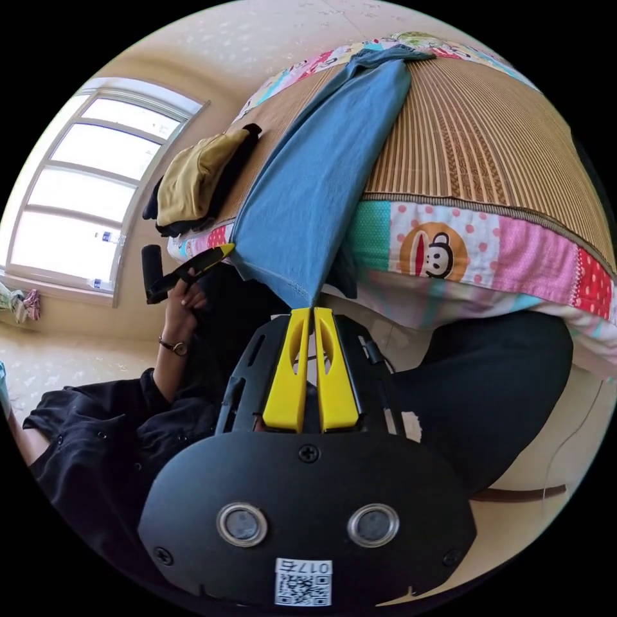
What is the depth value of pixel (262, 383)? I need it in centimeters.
~7 centimeters
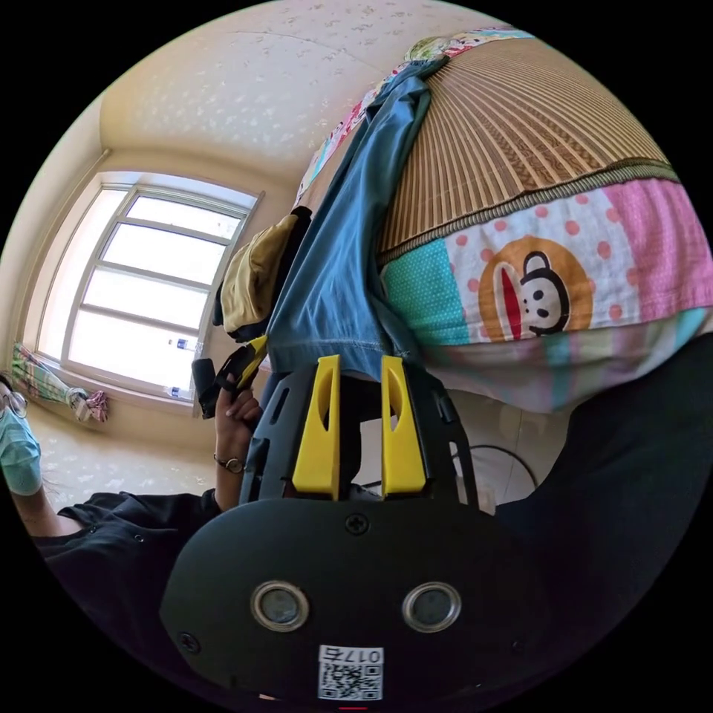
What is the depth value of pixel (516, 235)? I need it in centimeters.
~9 centimeters
